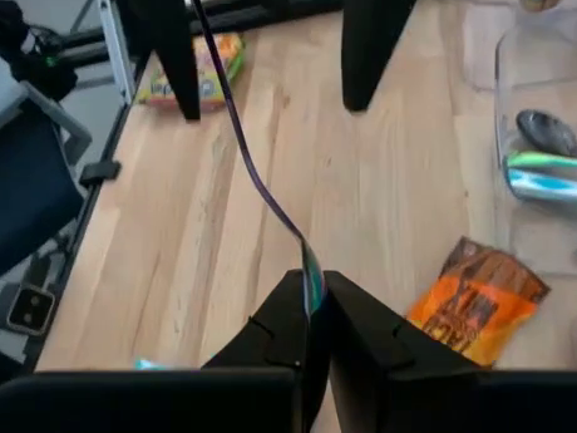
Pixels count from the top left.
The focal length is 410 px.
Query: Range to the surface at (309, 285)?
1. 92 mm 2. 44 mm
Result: 1
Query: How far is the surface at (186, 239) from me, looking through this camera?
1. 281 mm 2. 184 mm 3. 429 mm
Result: 3
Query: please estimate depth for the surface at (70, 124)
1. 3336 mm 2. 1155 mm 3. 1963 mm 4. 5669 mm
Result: 2
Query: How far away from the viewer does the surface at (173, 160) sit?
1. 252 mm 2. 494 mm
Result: 2
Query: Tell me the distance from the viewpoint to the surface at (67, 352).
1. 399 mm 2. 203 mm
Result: 1
